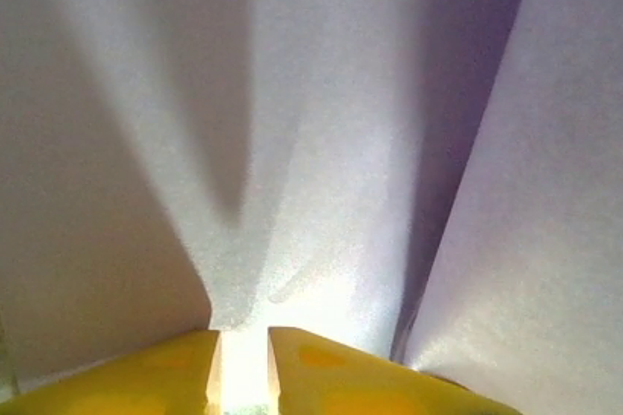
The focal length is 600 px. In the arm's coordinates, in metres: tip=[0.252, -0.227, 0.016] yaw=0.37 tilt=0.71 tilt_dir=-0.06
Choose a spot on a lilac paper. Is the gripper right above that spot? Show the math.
Lilac paper: pixel (242, 44)
Spot straight below the gripper: (222, 338)
Error right in the picture ≈ 0.003 m
Error up in the picture ≈ 0.055 m
Picture right, in the arm's axes = (cos(yaw), sin(yaw)) = (cos(0.37), sin(0.37)) = (0.932, 0.362)
Picture up, in the arm's axes = (-sin(yaw), cos(yaw)) = (-0.362, 0.932)
Move = error right * picture right + error up * picture up = 0.003 * (0.932, 0.362) + 0.055 * (-0.362, 0.932) = (-0.017, 0.052) m
New position = tip + move = (0.252, -0.227) + (-0.017, 0.052) = (0.235, -0.175) m
Distance to move = sqrt((-0.017)^2 + 0.052^2) = 0.055 m
Lined up (within 0.02 m)? 0.055 >= 0.02, so no
